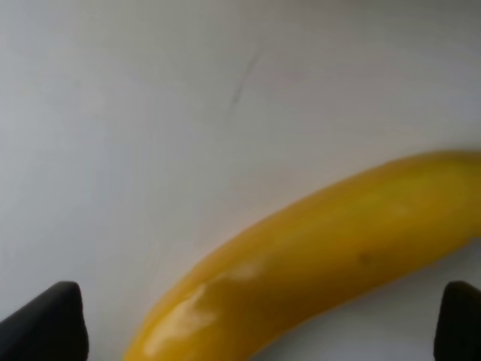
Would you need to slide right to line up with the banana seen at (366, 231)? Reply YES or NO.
YES
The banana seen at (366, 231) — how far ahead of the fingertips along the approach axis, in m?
0.014 m
